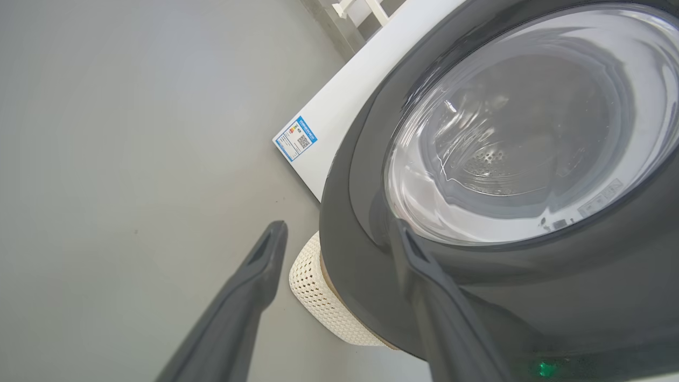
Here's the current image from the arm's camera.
What distance is the small blue label at x=295, y=138 from the camera at?
Answer: About 24.9 inches
How much distance separates the camera from the surface at x=139, y=331?
Answer: About 13.6 inches
I need to know which of the surface at x=405, y=20 and the surface at x=225, y=87 is farther from the camera.
Answer: The surface at x=225, y=87
What's the camera's distance to the surface at x=168, y=88?
Answer: About 19.8 inches
Estimate the distance between the camera and the surface at x=322, y=94.
Answer: About 21.9 inches
Judging from the image, how far is the surface at x=322, y=94 from the small blue label at x=295, y=138?
Answer: About 5.0 inches
Camera distance of the surface at x=67, y=26?
Answer: About 15.9 inches
